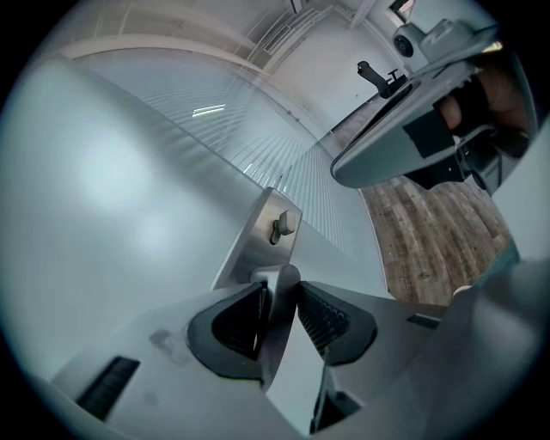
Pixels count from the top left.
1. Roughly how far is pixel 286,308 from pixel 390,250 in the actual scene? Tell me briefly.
distance from pixel 286,308 to pixel 390,250 is roughly 1061 mm
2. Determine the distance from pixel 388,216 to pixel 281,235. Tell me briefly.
The distance separating pixel 388,216 and pixel 281,235 is roughly 1207 mm.
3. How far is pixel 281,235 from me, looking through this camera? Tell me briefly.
The z-distance from the camera to pixel 281,235 is 144 mm.
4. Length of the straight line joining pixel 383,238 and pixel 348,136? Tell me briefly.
The distance separating pixel 383,238 and pixel 348,136 is roughly 2698 mm.
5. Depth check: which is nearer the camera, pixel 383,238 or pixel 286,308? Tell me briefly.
Looking at pixel 383,238 and pixel 286,308, the camera sits closer to pixel 286,308.
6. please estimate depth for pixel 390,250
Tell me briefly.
Pixel 390,250 has a depth from the camera of 744 mm.
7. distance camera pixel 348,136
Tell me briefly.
Pixel 348,136 appears at a camera distance of 2430 mm.
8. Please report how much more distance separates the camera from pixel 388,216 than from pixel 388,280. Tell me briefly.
Seen from the camera, pixel 388,216 lies further off than pixel 388,280 by about 256 mm.
